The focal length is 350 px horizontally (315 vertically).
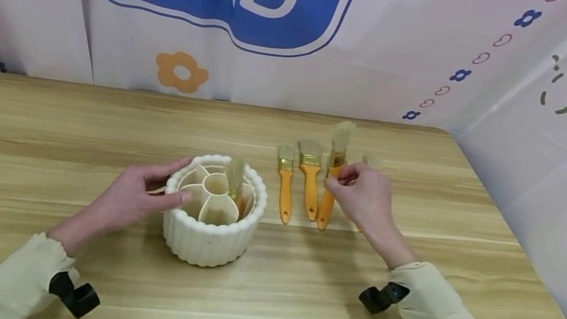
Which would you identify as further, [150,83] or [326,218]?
[150,83]

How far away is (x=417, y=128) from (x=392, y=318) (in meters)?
0.463

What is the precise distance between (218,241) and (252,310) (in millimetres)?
121

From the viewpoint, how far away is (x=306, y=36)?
1.852 feet

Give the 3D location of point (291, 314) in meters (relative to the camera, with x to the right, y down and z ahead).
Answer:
(0.007, 0.213, 0.468)

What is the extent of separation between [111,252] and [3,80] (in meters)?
0.445

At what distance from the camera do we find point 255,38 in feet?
1.871

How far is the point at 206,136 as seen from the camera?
2.039 ft

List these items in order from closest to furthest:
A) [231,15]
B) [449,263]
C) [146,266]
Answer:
[146,266] → [231,15] → [449,263]

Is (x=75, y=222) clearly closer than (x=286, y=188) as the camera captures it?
Yes

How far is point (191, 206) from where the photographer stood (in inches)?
16.45

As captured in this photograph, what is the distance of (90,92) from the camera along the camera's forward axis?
0.626 metres

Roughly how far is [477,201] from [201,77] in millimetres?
564

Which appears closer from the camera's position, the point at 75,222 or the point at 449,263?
the point at 75,222

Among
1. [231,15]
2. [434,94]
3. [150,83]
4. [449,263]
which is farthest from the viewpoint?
[434,94]

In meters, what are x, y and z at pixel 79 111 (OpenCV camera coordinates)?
(-0.363, -0.093, 0.584)

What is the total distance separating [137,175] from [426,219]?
19.00 inches

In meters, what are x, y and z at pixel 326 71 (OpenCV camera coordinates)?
(0.076, -0.179, 0.645)

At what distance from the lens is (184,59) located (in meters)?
0.615

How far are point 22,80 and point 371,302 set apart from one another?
709 mm

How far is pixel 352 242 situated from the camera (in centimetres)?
56.3

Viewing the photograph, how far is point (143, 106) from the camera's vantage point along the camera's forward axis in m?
0.630

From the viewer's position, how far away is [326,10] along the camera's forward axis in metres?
0.525
